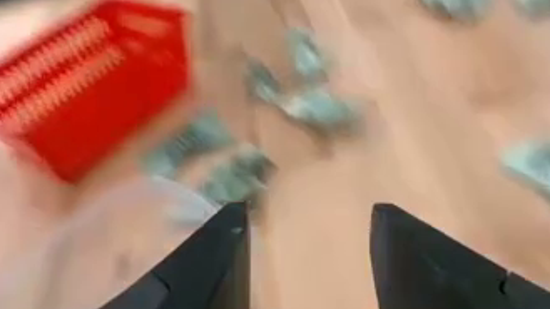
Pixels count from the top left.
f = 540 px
depth from camera for pixel [249, 29] Answer: 0.417 m.
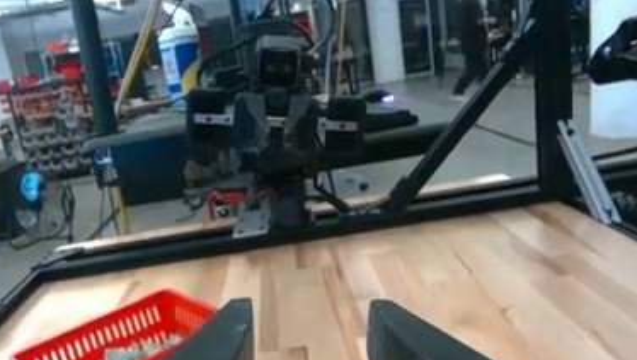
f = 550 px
depth from camera for pixel [375, 251] Answer: 0.636 m.
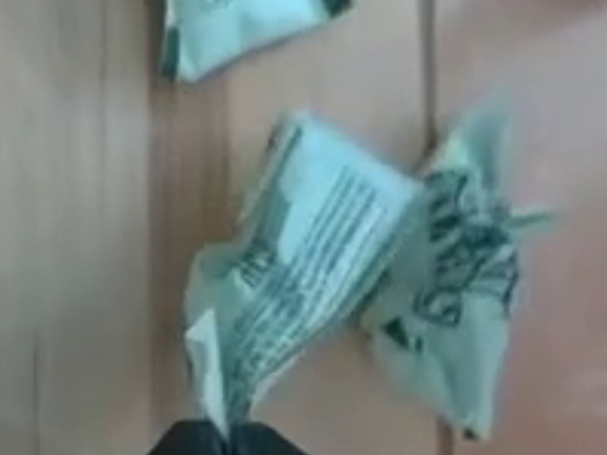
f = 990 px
depth from camera for pixel [492, 441] Answer: 0.151 m.
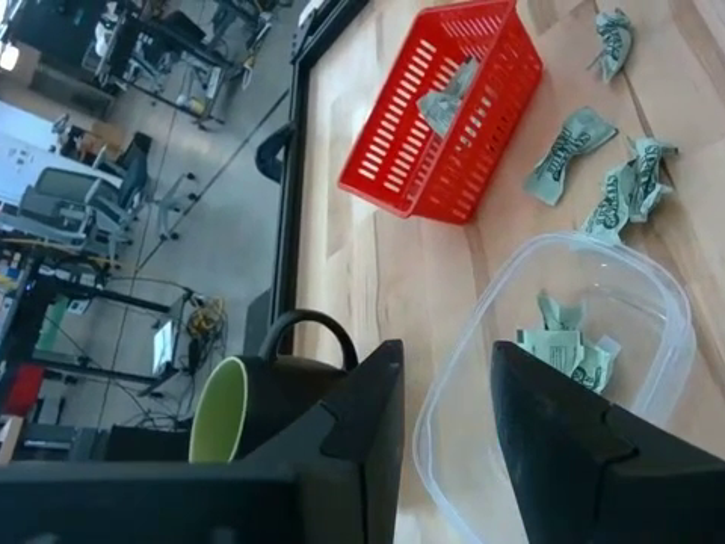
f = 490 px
depth from camera for pixel [195, 309] Answer: 3.180 m.
